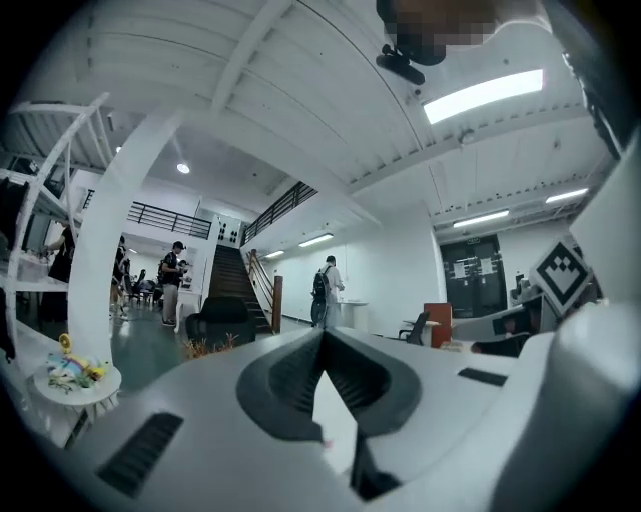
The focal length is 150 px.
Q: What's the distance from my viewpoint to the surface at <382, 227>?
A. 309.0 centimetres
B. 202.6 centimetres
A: A
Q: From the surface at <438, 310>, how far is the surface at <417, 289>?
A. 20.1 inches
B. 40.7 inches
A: A
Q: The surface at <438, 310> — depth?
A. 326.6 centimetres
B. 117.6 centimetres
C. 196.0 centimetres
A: C
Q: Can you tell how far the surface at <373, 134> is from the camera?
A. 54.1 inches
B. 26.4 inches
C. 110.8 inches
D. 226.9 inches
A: A
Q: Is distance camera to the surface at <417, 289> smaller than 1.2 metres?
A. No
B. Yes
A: A
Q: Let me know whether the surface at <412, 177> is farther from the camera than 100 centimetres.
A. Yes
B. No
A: A
